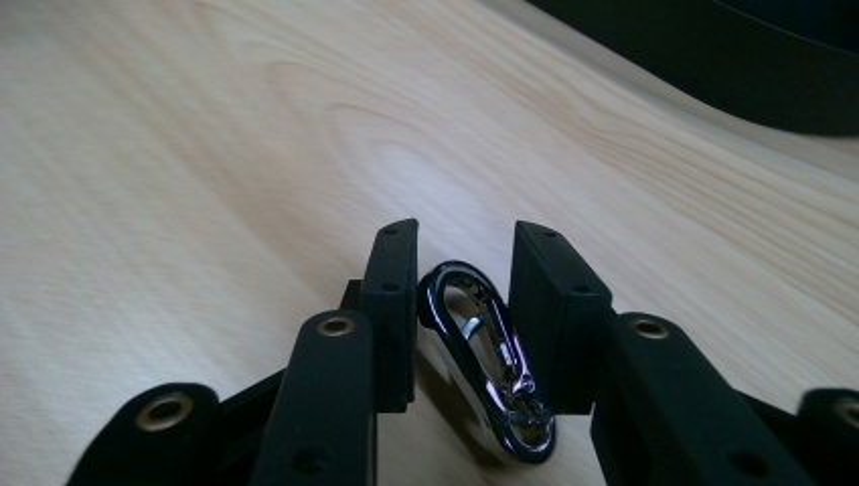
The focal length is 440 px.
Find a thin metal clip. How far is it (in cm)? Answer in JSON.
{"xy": [503, 395], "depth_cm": 8.4}
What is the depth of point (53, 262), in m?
0.12
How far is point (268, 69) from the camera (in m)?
0.15
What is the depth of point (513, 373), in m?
0.09
